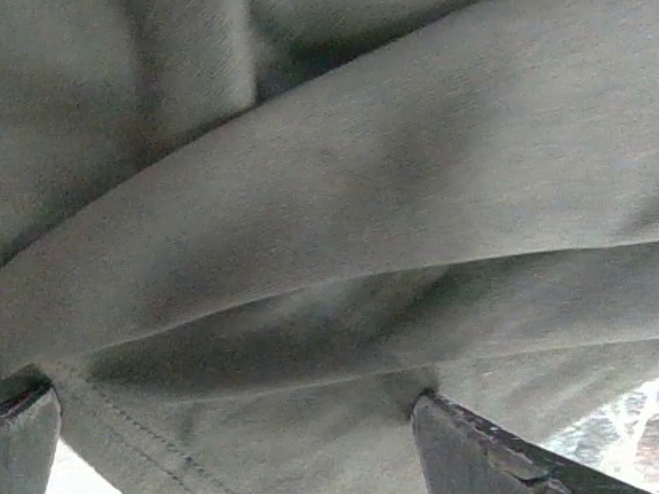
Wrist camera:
- In this picture, how far from the camera is the cloth at pixel (x=247, y=193)?
- 10.4 cm
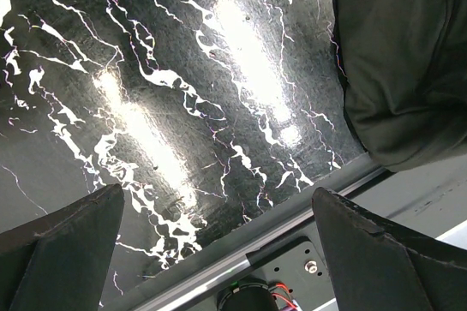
- In this picture, how far from the camera is the black cloth at pixel (x=416, y=3)?
- 29.4 cm
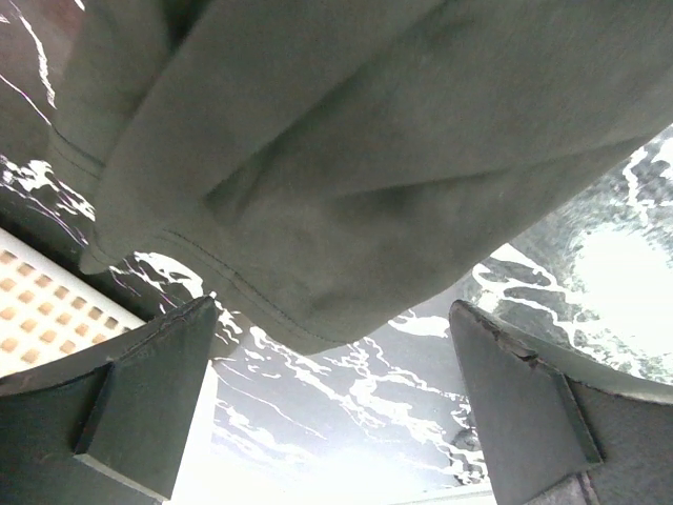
- In this picture, how far from the camera is the cloth at pixel (x=328, y=155)?
- 13.1 cm
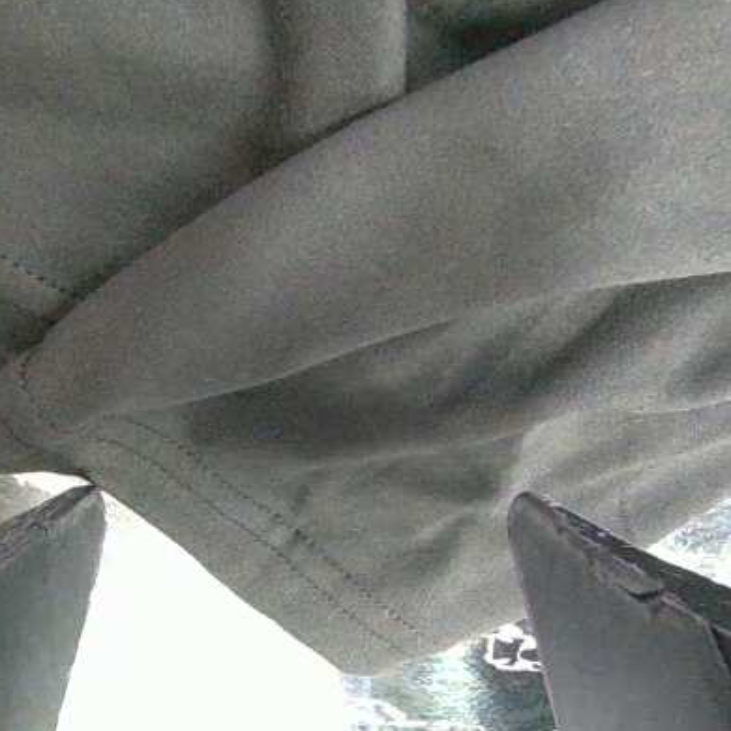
- In this picture, how far from the camera is the cloth at pixel (x=327, y=257)?
- 10.2 cm
